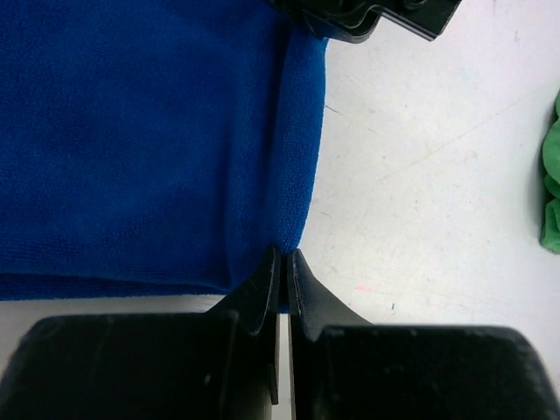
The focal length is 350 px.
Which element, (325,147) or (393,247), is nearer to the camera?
(325,147)

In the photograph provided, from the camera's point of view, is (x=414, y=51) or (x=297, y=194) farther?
(x=414, y=51)

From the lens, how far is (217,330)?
0.114 feet

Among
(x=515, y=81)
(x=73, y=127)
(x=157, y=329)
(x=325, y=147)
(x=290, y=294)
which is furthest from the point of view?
(x=515, y=81)

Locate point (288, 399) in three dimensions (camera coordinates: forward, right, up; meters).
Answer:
(0.203, 0.001, -0.109)

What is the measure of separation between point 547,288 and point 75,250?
43.0cm

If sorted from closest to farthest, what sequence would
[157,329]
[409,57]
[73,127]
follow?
1. [157,329]
2. [73,127]
3. [409,57]

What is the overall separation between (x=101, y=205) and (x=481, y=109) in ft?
0.97

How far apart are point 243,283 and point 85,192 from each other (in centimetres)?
9.1

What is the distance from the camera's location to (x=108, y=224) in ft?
0.49

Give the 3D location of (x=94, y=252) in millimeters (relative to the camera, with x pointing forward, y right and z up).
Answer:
(145, -82, -16)

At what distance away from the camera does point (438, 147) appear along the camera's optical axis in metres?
0.26

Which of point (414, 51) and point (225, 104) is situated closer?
point (225, 104)

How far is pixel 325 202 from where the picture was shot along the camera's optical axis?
0.21 m

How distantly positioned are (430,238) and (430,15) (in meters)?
0.21

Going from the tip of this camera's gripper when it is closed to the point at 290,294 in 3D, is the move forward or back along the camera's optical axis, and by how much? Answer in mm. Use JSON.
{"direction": "back", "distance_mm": 55}

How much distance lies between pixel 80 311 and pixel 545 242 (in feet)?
1.31

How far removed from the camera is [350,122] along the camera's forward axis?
218mm

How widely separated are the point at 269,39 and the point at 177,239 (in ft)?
0.34

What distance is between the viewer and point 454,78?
0.881 feet

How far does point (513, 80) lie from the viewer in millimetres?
310

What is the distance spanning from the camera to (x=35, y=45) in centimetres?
13.3

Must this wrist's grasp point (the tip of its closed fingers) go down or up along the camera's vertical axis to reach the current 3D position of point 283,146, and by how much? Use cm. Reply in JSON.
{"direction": "up", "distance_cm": 4.8}

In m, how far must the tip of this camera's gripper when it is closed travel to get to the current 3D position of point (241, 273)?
0.02

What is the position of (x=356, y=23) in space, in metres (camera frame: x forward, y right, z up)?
(0.085, 0.017, 0.048)

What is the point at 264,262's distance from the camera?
0.407ft

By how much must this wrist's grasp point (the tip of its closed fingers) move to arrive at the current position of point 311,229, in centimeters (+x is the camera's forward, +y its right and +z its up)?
(5.8, 1.6, 0.9)
